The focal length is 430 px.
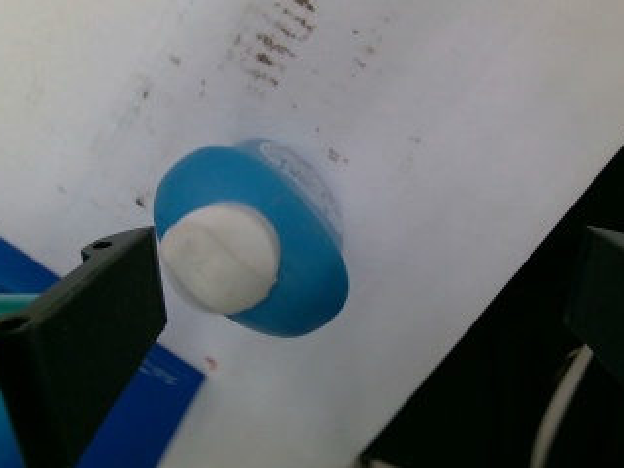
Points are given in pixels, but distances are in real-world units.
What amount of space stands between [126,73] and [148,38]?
28 millimetres

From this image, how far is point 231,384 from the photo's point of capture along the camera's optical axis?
344mm

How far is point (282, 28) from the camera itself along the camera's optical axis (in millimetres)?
286

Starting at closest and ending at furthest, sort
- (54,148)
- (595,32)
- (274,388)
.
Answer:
(595,32), (54,148), (274,388)

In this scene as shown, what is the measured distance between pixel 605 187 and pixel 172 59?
0.406 m

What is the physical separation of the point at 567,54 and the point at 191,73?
0.841 feet

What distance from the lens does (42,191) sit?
317mm

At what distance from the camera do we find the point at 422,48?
28.5 cm

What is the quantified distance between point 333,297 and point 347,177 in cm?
15.9

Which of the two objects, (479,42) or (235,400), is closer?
(479,42)

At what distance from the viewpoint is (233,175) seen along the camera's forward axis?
0.471 ft

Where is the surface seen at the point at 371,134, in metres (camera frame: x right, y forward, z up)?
(0.042, 0.299, 0.070)

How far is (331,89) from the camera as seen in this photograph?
0.294 m

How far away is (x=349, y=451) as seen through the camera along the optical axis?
35.4cm

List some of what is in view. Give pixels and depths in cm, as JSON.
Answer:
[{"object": "bottle", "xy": [290, 284], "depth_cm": 14.7}]

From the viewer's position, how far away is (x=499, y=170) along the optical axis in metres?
0.300

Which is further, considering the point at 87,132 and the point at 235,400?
the point at 235,400

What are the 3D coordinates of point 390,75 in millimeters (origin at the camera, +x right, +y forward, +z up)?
(54, 290, 108)
